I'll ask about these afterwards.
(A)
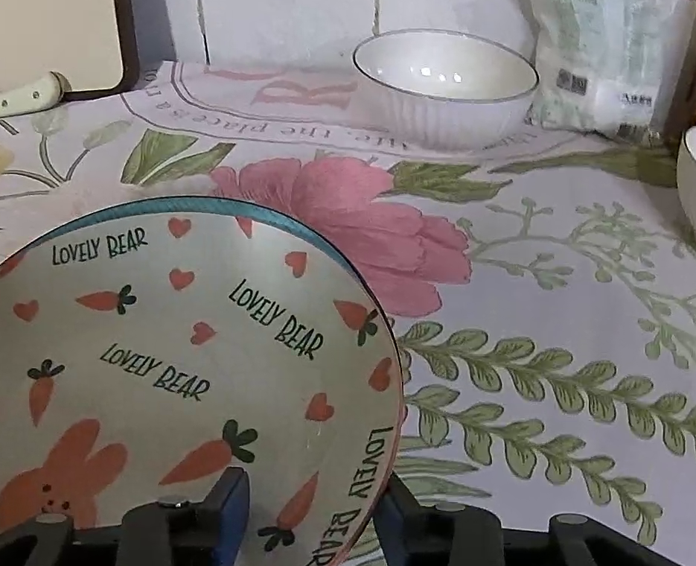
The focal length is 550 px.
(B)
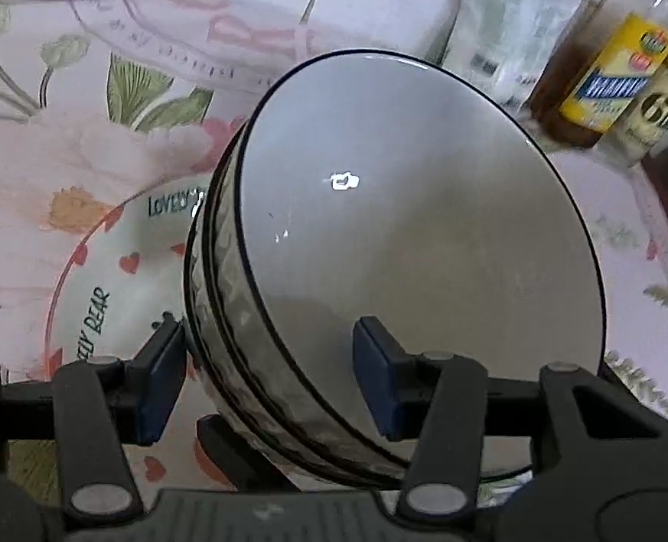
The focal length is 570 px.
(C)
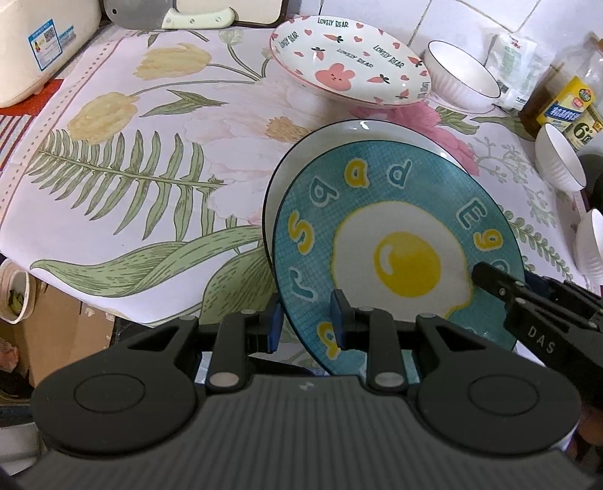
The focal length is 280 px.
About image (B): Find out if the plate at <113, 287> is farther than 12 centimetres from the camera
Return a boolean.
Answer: true
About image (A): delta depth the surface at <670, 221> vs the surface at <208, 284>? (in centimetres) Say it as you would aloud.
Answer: twelve centimetres
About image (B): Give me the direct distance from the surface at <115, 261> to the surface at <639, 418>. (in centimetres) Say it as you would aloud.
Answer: twenty-two centimetres
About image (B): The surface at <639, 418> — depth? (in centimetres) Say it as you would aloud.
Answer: eight centimetres
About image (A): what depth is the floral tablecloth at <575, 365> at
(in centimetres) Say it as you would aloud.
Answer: twenty-four centimetres
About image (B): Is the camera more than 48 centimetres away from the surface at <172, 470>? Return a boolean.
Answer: false
